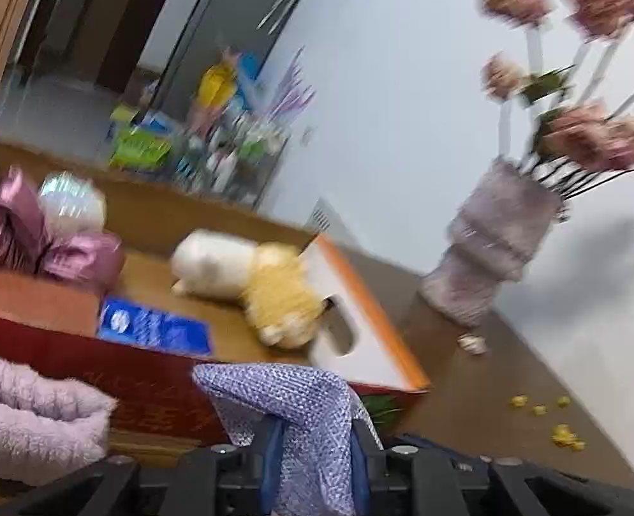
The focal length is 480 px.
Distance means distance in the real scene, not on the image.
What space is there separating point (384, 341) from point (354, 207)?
115.2 centimetres

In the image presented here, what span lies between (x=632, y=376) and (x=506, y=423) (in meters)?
0.299

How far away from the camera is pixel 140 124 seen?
2.743m

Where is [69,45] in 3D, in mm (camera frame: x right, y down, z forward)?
(-2301, -2068, 3754)

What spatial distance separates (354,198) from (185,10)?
3.516 meters

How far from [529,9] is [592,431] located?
0.560m

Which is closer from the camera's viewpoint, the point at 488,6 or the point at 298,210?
the point at 488,6

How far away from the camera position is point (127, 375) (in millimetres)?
210

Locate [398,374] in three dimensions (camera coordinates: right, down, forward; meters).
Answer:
(0.056, 0.078, 0.314)

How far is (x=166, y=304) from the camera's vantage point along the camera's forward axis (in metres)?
0.366

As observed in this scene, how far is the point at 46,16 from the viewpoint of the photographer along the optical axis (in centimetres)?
341.6

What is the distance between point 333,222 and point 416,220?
390 mm

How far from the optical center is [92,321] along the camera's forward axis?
257 mm

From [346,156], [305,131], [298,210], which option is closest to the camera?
[346,156]

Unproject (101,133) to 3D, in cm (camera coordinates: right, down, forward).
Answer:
(-150.4, -90.8, 303.7)

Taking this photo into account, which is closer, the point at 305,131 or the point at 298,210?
the point at 298,210

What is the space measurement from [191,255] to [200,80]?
2749 millimetres

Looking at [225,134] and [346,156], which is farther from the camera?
[225,134]

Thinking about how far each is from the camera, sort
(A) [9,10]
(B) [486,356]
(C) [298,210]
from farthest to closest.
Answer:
(C) [298,210]
(B) [486,356]
(A) [9,10]

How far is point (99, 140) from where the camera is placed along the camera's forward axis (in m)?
2.873

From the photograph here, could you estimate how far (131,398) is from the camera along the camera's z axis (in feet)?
0.720

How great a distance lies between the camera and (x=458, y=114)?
45.88 inches

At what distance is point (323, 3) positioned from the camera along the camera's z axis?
2287 millimetres
